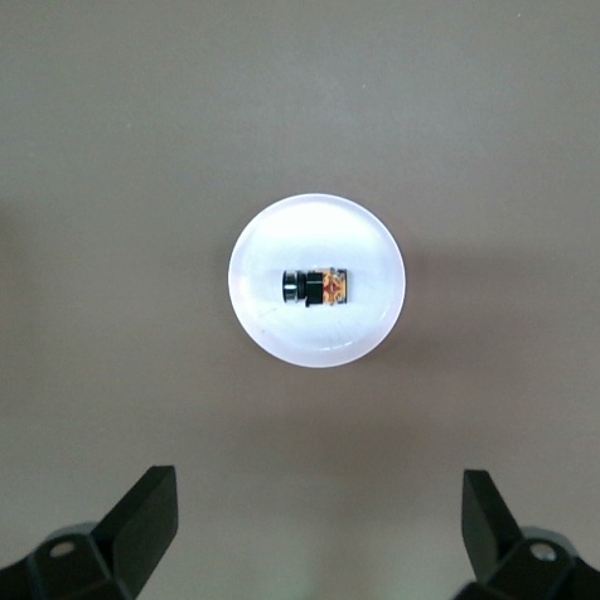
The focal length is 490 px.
Could you tell me the width of the plate at x=309, y=232 in inches?
=> 7
